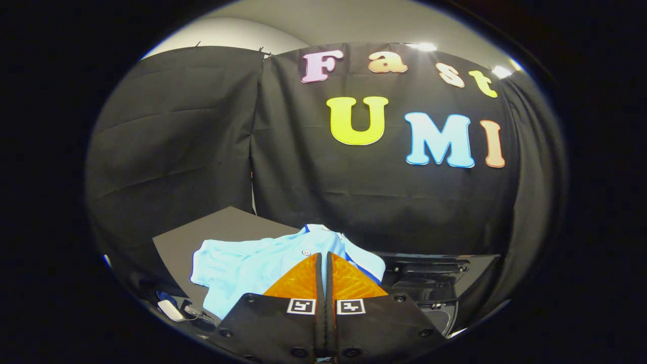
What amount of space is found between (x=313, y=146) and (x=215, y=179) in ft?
1.85

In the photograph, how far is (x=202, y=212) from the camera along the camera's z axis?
0.67 meters

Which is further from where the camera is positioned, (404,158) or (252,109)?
(252,109)

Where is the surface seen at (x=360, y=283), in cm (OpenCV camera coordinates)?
(2.0, 6.7, 8.6)

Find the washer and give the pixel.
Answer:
(429, 275)

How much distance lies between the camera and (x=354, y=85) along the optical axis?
72.4 cm

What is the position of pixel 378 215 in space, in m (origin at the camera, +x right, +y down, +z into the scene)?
(0.242, 0.146, 0.762)

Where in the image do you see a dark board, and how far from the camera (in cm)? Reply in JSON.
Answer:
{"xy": [202, 229], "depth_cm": 31.5}

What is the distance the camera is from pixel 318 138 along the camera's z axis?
2.714ft

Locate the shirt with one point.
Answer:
(242,268)

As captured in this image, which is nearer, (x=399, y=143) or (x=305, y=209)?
(x=399, y=143)

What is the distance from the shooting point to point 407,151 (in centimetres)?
67.8

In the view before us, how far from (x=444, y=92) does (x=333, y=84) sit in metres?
0.63

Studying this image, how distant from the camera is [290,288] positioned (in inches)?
3.15

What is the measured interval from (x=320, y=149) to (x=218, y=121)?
0.59m

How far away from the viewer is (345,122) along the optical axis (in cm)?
76.9

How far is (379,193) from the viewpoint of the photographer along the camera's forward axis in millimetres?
748

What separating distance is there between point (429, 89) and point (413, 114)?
236 mm

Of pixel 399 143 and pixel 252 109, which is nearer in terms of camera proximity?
pixel 399 143

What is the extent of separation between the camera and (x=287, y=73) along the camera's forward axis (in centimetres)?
79.4
